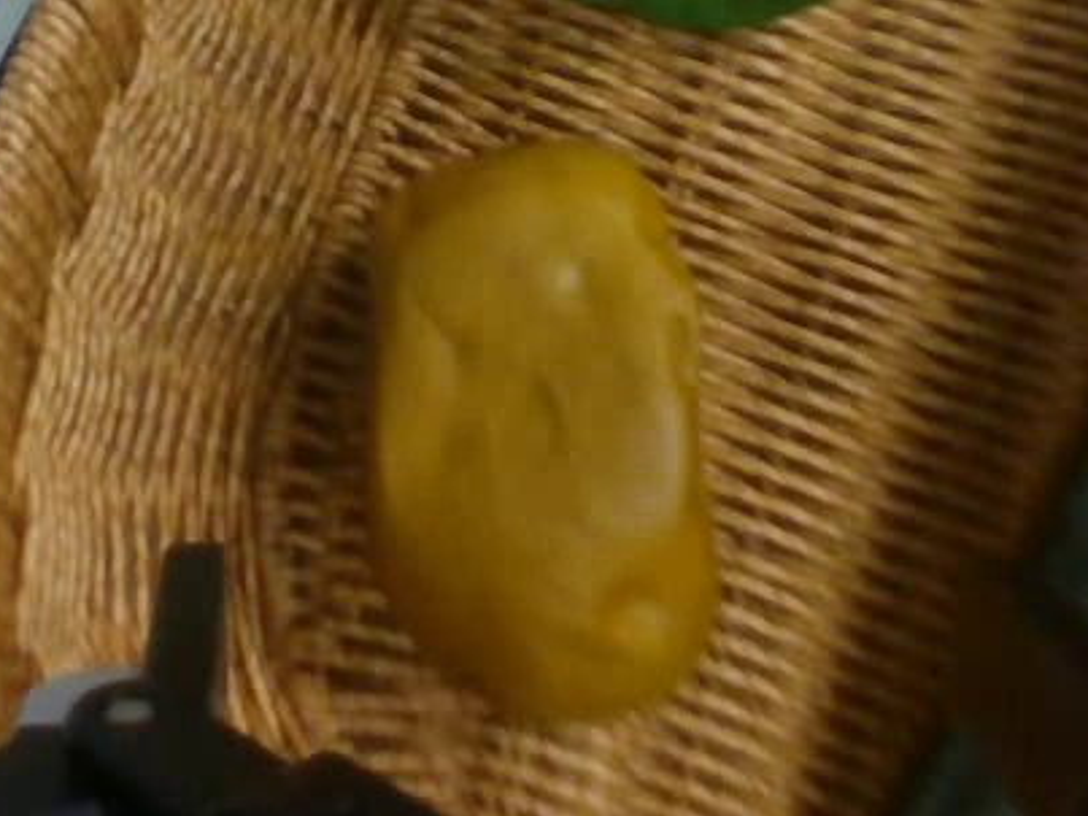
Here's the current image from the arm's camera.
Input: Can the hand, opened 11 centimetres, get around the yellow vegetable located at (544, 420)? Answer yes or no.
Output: Yes
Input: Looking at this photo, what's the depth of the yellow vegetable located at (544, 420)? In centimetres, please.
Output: 24.6
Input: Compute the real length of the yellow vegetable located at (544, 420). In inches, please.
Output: 3.6
